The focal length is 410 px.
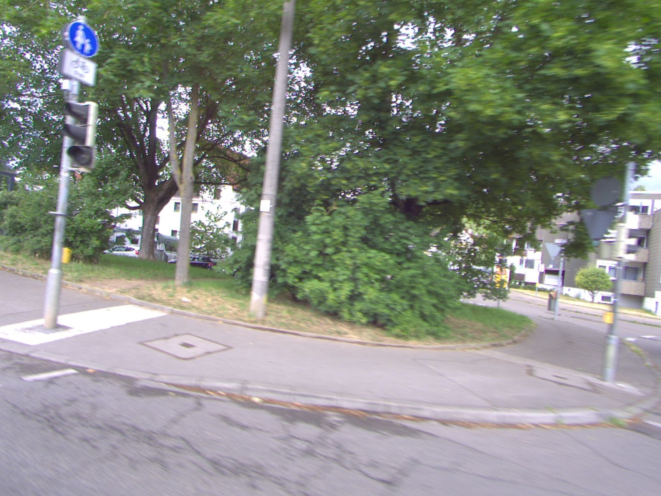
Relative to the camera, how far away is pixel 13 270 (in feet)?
30.7

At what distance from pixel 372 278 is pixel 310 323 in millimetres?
1582

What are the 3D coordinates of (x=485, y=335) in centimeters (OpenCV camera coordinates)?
(386, 210, 1019)

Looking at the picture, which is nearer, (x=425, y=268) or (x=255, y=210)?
(x=425, y=268)

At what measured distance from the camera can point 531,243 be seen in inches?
580

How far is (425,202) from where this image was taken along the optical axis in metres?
7.63

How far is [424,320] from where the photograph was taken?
8.80m

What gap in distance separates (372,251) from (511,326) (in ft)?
24.9

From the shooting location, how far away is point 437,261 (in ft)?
27.8

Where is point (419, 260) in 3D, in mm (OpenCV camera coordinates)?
(1868, 246, 8644)

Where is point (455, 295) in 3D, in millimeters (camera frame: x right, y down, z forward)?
(2597, 958, 8518)

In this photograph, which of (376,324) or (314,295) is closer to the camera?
(314,295)

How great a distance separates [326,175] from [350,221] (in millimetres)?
1112

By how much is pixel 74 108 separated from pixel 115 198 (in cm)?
712

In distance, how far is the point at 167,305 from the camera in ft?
25.7

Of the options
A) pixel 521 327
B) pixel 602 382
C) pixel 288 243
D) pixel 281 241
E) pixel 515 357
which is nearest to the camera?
pixel 602 382

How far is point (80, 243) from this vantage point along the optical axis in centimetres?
1169

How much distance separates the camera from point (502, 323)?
1363 centimetres

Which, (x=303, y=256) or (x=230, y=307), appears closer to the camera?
(x=230, y=307)

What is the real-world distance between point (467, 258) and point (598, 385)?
11694 millimetres

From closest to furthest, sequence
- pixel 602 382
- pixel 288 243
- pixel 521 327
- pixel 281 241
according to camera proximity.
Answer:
1. pixel 602 382
2. pixel 288 243
3. pixel 281 241
4. pixel 521 327

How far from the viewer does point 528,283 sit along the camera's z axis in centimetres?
5716

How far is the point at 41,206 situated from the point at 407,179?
950 cm
